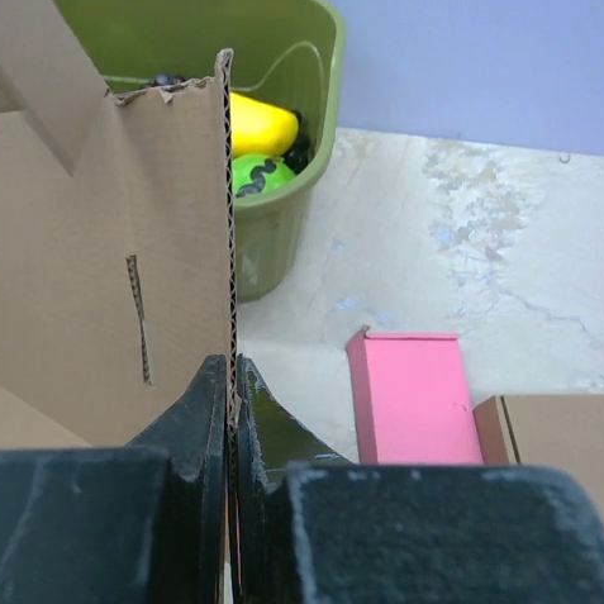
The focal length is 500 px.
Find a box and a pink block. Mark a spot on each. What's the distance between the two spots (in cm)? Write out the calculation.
Box: pixel (27, 223), depth ≈ 23.8 cm
Pink block: pixel (409, 385), depth ≈ 40.6 cm
Gap across the image ≈ 26.4 cm
Depth gap = 40.6 − 23.8 = 16.8 cm
Total distance = √(gap across the image² + depth gap²) = √(26.4² + 16.8²) = 31.3 cm
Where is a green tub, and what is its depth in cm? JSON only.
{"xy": [285, 39], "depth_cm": 49.0}
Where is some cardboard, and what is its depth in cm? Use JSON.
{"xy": [575, 433], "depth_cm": 34.7}
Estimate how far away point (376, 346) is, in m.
0.424
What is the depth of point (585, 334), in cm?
45.1
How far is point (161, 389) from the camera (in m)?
0.204
